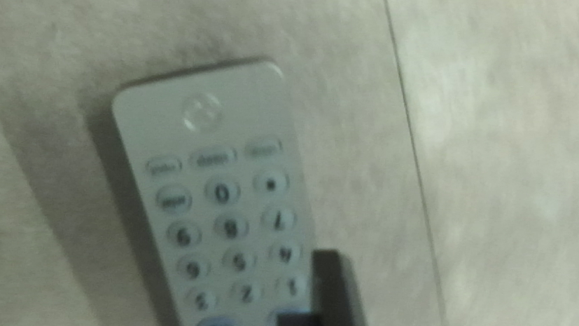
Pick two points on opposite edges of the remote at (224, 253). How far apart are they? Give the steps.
True size ≈ 4.7 cm
Opposite edges: (164, 271), (311, 228)
Size in the image = sqrt((311 - 164)^2 + (271 - 228)^2) = 153 px
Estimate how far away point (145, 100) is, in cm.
20.4
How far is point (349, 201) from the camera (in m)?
0.252
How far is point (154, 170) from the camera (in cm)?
21.4
